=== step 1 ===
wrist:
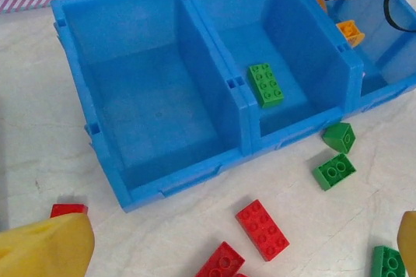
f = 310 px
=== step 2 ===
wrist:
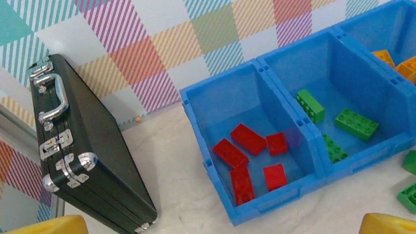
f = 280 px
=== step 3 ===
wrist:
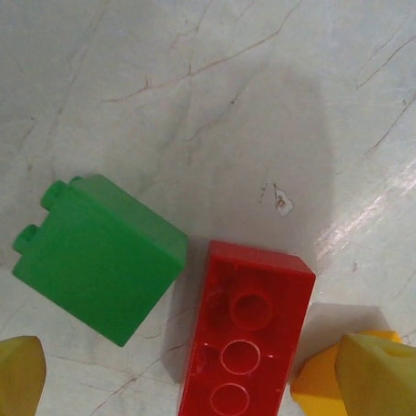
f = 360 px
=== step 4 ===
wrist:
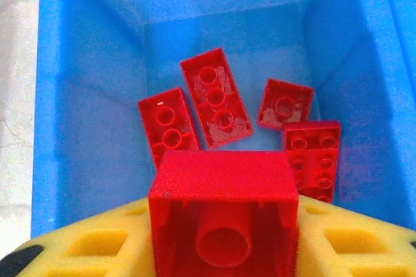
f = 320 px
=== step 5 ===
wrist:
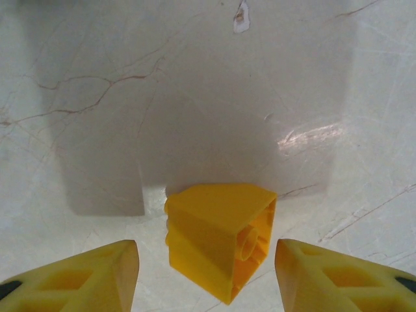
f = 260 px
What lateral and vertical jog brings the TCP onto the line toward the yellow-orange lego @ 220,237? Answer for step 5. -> Right: 0.4cm, up: 1.5cm.
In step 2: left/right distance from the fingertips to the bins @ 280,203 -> Right: 9.0cm.
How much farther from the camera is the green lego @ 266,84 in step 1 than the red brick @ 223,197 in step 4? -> 37.9cm.
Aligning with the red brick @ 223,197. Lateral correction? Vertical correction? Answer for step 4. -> Left: 0.0cm, up: 2.4cm.
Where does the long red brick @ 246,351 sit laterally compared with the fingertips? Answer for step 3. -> Right: 1.9cm.
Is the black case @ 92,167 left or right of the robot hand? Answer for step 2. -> Left.
